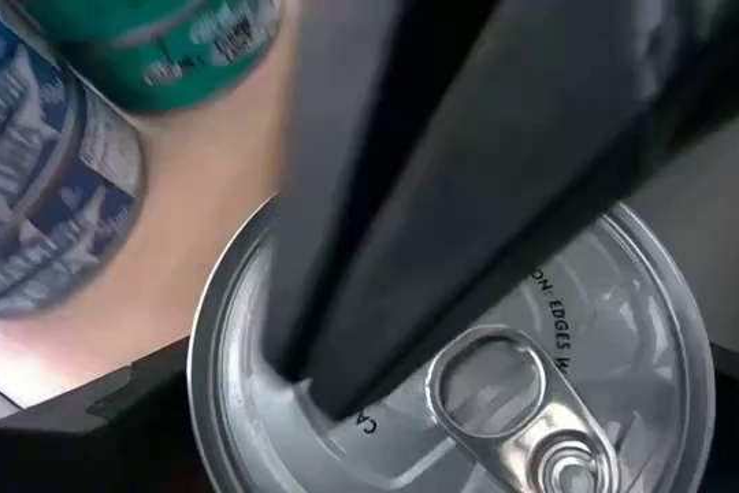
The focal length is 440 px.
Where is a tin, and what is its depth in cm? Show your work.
Location: (153, 69)
Opposite edges: (96, 85), (276, 27)
Span in the image = sqrt((276 - 96)**2 + (85 - 27)**2) = 189 px
Actual span ~ 6.9 cm
Depth = focal length * actual span / span in the image = 440 * 6.9 / 189 = 16.1 cm
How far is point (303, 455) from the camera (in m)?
0.069
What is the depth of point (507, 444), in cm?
6.7
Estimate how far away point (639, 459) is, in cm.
6.8
